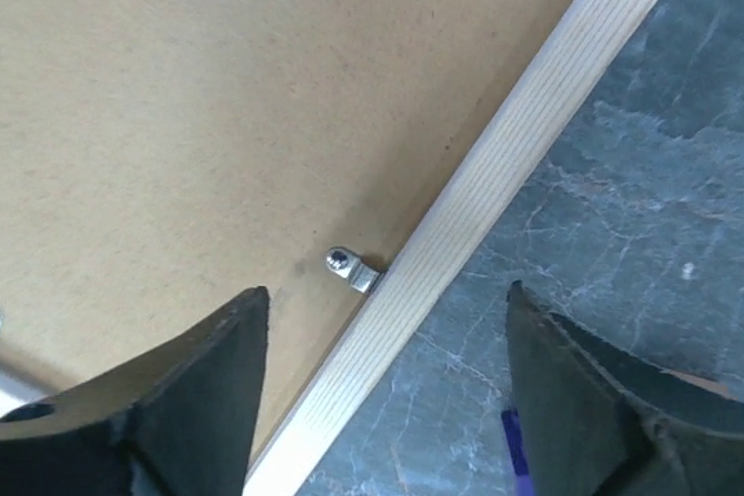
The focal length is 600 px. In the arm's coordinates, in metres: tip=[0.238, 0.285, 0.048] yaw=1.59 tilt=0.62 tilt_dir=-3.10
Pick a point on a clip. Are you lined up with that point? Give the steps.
Clip: pixel (349, 267)
Where the gripper would land if it went straight down: (389, 261)
Error right in the picture ≈ -0.012 m
Error up in the picture ≈ -0.002 m
Picture right, in the arm's axes = (cos(yaw), sin(yaw)) = (cos(1.59), sin(1.59)) = (-0.019, 1.000)
Picture up, in the arm's axes = (-sin(yaw), cos(yaw)) = (-1.000, -0.019)
Move = error right * picture right + error up * picture up = -0.012 * (-0.019, 1.000) + (-0.002) * (-1.000, -0.019) = (0.002, -0.012) m
Goal = tip + move = (0.238, 0.285) + (0.002, -0.012) = (0.240, 0.273) m
Length of the move = sqrt(0.002^2 + (-0.012)^2) = 0.012 m
Lined up (within 0.02 m)? 0.012 < 0.02, so yes
